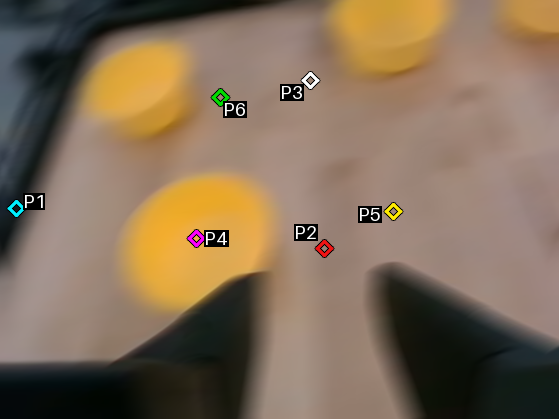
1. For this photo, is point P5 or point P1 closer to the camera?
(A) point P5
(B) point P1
A
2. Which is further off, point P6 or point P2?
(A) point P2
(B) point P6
B
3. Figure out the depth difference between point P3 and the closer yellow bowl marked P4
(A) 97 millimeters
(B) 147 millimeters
A
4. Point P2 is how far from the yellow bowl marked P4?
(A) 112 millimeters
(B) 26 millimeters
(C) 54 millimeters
A
